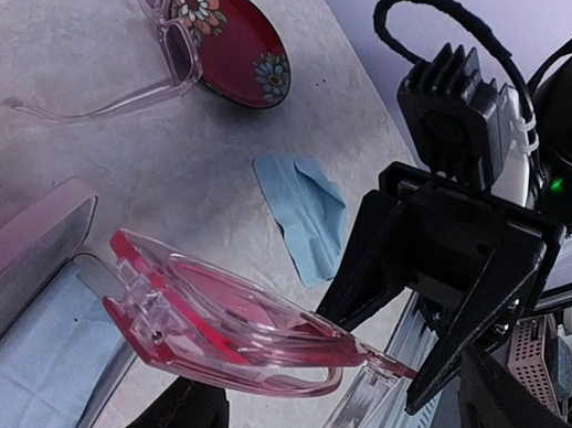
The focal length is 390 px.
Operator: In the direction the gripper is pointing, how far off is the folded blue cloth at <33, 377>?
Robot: Approx. 22 mm.
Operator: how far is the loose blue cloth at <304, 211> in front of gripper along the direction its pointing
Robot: Approx. 264 mm.
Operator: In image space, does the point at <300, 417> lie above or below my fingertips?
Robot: Below.
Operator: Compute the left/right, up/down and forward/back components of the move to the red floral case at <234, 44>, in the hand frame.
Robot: Left: 107 mm, up: 46 mm, forward: 345 mm.
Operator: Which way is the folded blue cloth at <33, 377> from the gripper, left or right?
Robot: Left.
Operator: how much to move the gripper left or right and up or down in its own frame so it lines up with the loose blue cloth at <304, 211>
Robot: Left: 32 mm, down: 107 mm.
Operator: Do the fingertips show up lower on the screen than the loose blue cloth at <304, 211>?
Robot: Yes.
